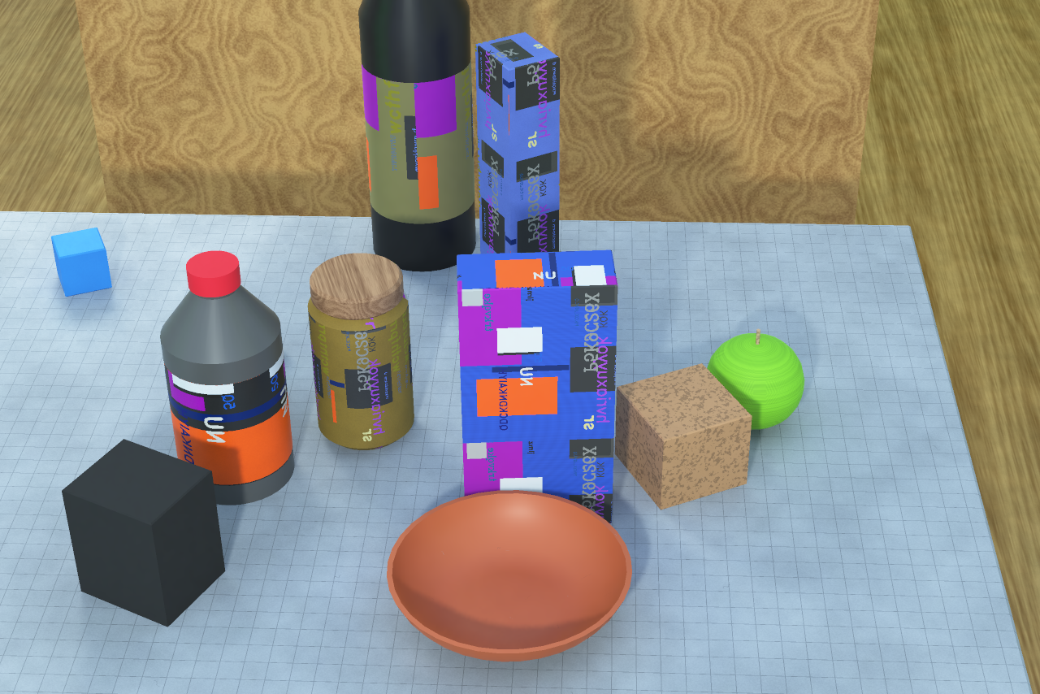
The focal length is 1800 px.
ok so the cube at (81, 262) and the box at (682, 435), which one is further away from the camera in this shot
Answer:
the cube
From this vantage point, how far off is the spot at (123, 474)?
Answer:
0.986 meters
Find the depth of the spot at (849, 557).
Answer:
1.037 meters
